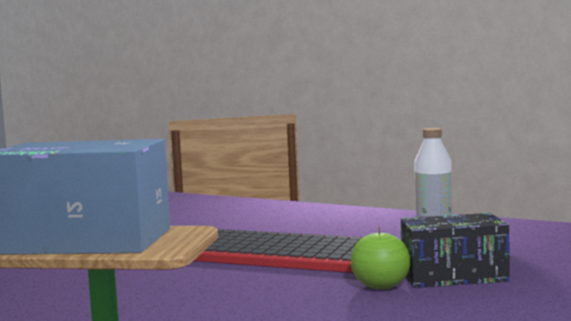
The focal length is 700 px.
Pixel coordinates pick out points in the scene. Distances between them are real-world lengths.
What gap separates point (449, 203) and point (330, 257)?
0.250m

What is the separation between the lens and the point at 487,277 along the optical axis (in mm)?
860

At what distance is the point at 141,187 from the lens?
49.6 centimetres

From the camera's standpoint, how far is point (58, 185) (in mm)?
495

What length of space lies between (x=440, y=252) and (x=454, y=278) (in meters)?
0.038

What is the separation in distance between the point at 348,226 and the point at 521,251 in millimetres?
299

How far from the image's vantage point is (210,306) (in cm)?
83.3

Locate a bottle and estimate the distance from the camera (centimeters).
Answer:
[432, 176], 107.3 centimeters

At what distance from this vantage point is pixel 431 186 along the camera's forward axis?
1.076 meters

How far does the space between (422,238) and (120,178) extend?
0.464 meters

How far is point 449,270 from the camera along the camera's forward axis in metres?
0.856

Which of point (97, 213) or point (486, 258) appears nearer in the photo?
point (97, 213)

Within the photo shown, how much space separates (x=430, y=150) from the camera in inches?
42.41

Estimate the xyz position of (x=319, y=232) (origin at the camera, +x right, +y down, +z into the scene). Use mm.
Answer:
(56, 117, 1145)

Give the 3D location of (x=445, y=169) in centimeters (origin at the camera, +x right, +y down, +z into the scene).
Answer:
(24.7, 1.3, 107.5)

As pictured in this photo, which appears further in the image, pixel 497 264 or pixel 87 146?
pixel 497 264

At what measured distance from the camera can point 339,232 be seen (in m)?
1.139

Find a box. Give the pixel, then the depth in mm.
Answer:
(74,197), 495 mm
